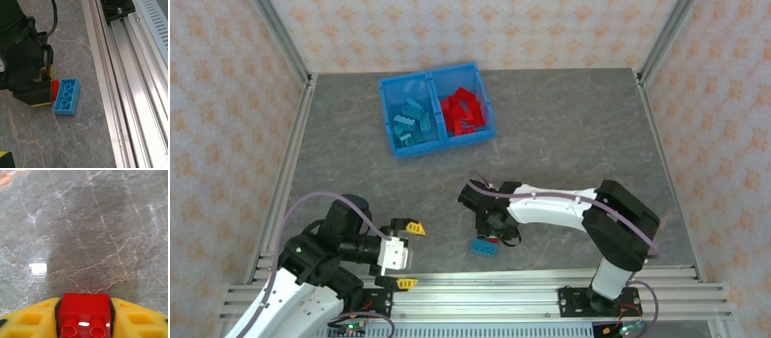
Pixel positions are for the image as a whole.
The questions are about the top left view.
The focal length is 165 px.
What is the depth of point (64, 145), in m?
0.27
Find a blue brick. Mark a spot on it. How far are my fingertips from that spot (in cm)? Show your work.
Where the fingertips would meet: at (92, 159), depth ≈ 9.4 cm
Blue brick: at (66, 96), depth ≈ 29.4 cm
Forward = object depth - fingertip depth = 29.4 - 9.4 = 20.0 cm
Right of the fingertips ≈ -4.4 cm
Down from the fingertips ≈ -4.0 cm
Total distance = √(forward² + right² + down²) = √(20.0² + (-4.4)² + (-4.0)²) = 20.9 cm
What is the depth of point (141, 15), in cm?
36.1
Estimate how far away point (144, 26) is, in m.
0.34
